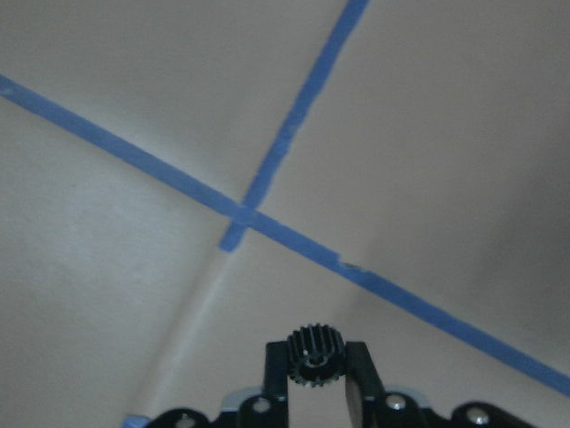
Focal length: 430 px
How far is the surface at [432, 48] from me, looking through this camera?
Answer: 22.5 centimeters.
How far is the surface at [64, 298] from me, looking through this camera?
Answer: 22.9 centimeters from the camera.
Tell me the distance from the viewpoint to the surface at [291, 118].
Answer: 22.6 centimeters from the camera.
